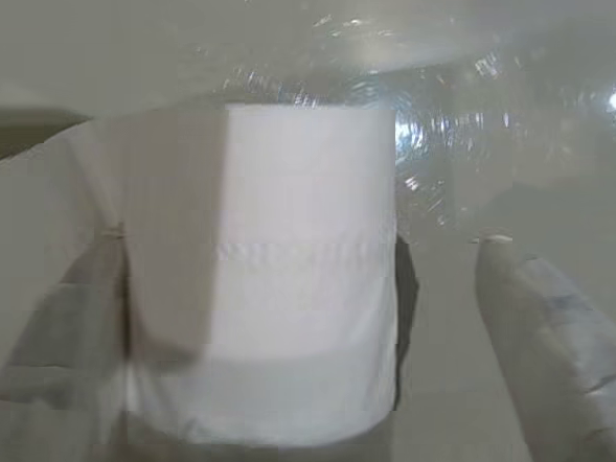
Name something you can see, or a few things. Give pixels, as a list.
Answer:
- toilet-paper roll [287,266]

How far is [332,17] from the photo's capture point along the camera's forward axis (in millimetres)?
163

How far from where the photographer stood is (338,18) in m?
0.163

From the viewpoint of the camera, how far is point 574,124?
0.564 ft

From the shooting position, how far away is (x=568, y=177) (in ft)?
0.563

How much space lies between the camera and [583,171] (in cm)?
17.2
